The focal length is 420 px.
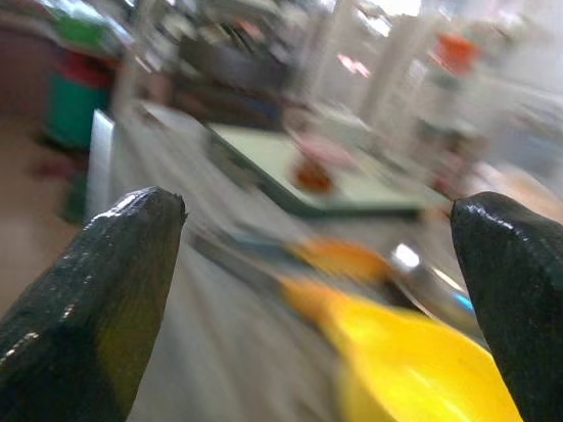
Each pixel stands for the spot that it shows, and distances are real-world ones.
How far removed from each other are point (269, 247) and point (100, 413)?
12.18 inches

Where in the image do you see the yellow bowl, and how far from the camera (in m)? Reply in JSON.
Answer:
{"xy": [427, 384], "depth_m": 0.240}

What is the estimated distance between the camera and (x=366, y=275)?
364 millimetres

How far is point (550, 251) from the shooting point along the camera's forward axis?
67 millimetres

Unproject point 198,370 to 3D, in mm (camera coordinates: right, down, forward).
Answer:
(-47, 92, 241)

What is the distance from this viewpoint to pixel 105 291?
0.204 ft

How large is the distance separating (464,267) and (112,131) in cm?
60.7

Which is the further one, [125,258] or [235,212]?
[235,212]

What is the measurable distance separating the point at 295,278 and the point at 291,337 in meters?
0.070

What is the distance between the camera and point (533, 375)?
0.231 ft

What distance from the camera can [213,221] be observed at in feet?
1.391

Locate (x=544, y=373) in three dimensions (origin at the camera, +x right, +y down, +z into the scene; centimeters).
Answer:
(4.4, 2.7, 6.8)

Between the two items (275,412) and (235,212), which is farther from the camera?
(235,212)

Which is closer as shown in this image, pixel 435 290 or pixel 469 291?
pixel 469 291

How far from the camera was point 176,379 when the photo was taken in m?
0.231

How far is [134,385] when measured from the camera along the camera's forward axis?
0.076 meters

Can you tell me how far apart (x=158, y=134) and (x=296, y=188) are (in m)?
0.281

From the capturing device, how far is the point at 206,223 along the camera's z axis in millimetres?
414
